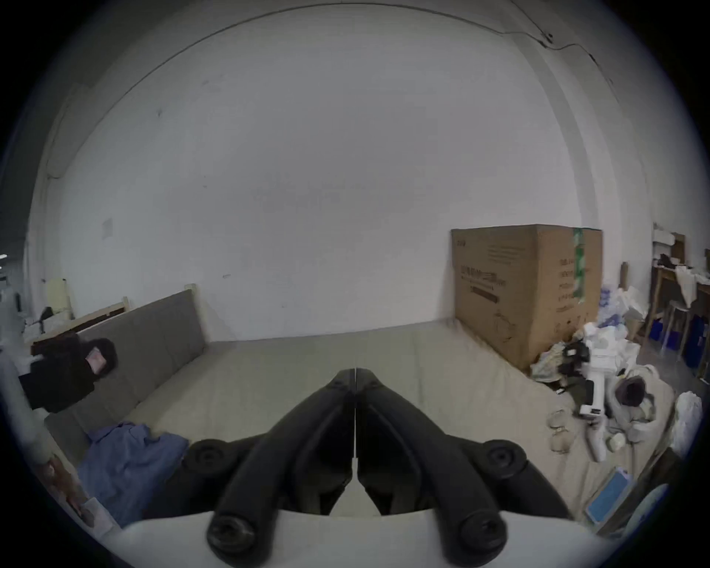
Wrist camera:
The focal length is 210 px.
Any idea how far the surface at (292,308) is from the surface at (427,350)? [inches]
=> Around 27.8 in.
Any idea how far the surface at (423,280) is from the surface at (445,145)? [inches]
=> Around 30.5 in.
Any idea how far the surface at (466,211) is from the surface at (464,317)? [inches]
=> Around 22.8 in.
Checking: how far is the surface at (466,211) from my camera right now? [inches]
=> It's 39.7 in away.
